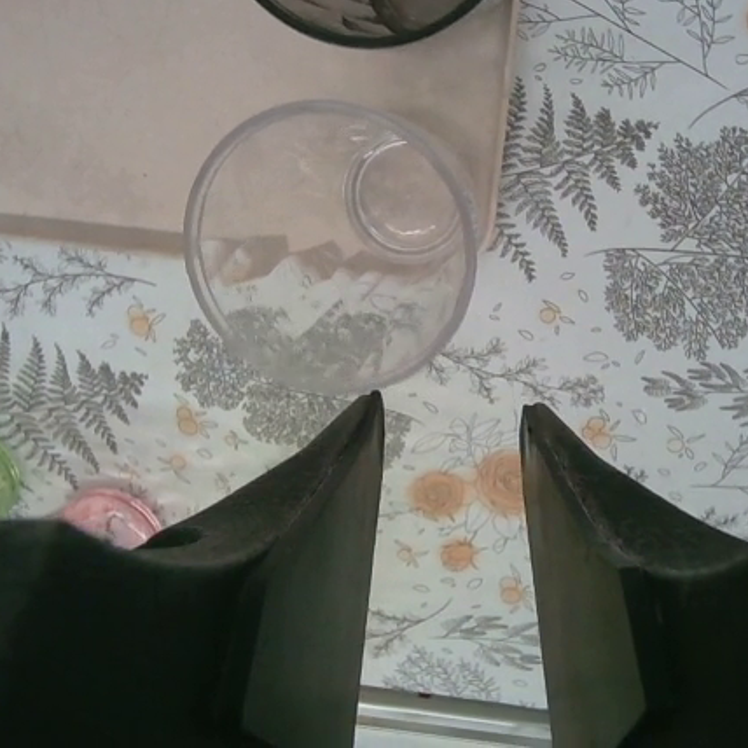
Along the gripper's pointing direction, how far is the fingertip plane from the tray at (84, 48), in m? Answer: Counting only the direction the gripper points, the tray at (84, 48) is ahead of the jaw tips by 0.22 m.
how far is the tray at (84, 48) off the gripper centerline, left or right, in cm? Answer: The left-right offset of the tray at (84, 48) with respect to the end effector is 17 cm left.
